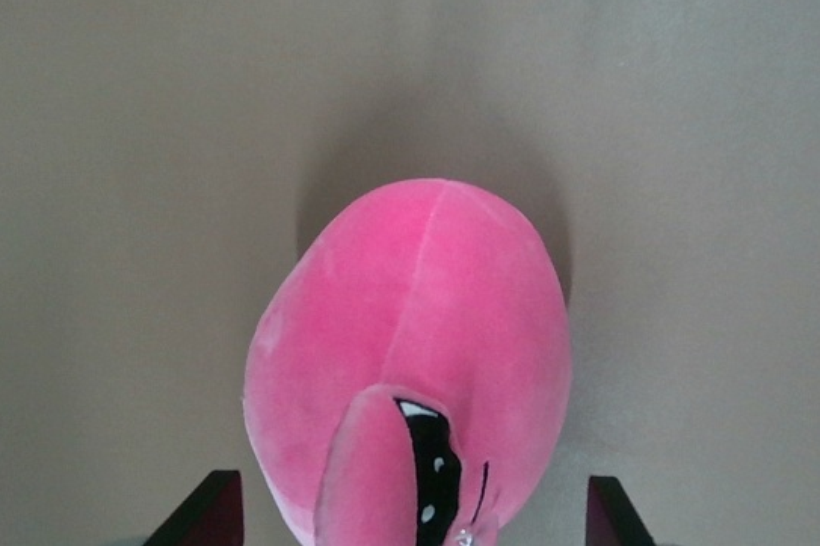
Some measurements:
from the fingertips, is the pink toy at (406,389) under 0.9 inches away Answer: no
